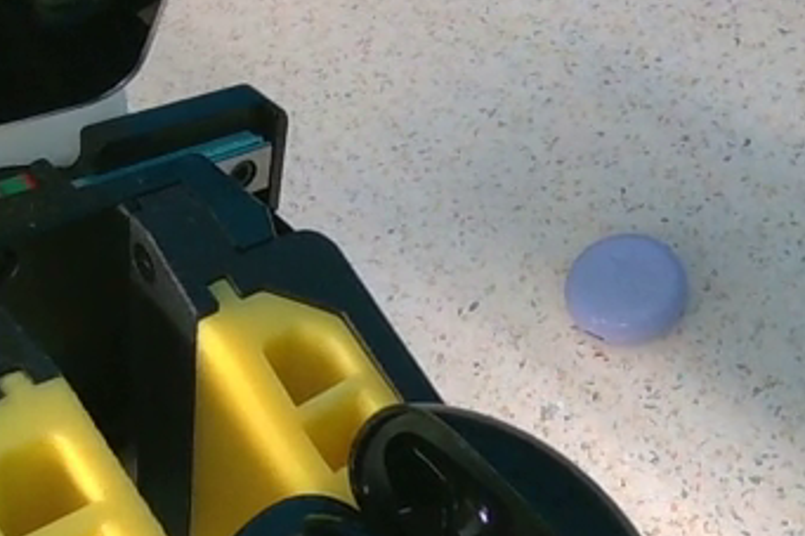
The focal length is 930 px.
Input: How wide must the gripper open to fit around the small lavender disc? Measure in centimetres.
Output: Looks like 5.0 cm.
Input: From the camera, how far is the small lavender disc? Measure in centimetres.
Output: It's 37.6 cm away.
